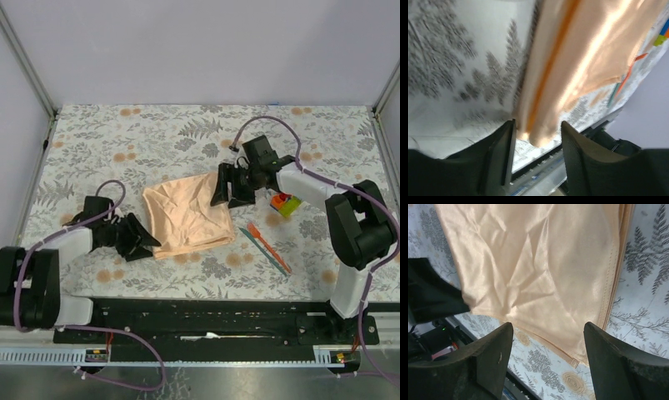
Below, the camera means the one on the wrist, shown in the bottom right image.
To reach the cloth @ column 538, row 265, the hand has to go left.
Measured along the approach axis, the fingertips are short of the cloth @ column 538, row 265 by 4 inches.
